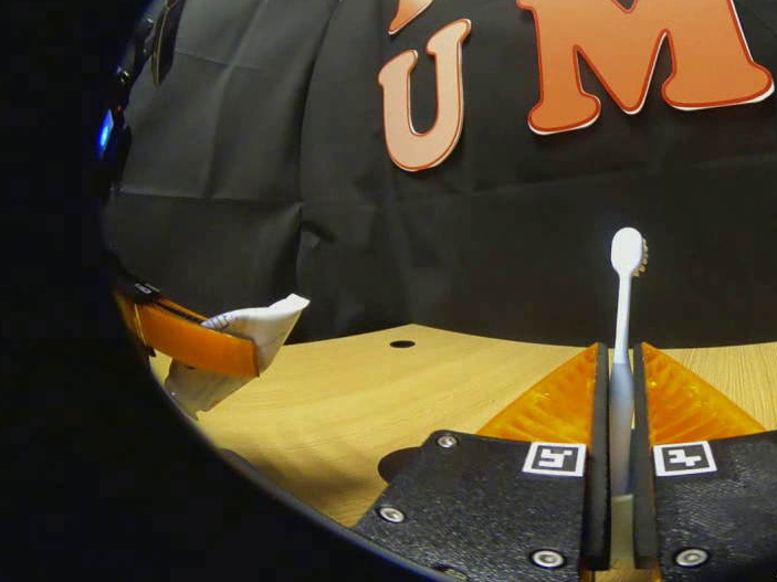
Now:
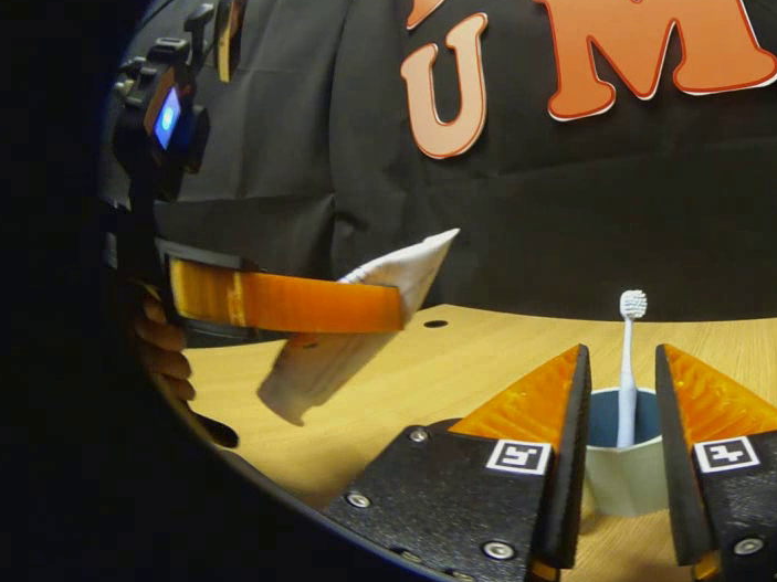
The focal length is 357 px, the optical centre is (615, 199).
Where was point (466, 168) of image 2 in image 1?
[440, 182]
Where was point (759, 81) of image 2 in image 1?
[752, 96]
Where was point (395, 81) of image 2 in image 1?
[372, 87]
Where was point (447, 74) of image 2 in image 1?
[425, 82]
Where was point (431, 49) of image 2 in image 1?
[411, 55]
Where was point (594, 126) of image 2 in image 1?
[576, 140]
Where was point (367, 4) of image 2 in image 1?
[352, 7]
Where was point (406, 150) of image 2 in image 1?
[378, 161]
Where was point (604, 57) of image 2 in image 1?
[590, 69]
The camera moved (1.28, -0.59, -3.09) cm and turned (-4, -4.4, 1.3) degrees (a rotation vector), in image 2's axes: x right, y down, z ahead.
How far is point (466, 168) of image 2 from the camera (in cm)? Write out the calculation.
In image 1: (440, 182)
Lens distortion: too large to triangulate
Depth ≈ 68.3 cm
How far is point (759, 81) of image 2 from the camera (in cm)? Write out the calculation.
In image 1: (752, 96)
Lens distortion: too large to triangulate
Depth ≈ 43.9 cm
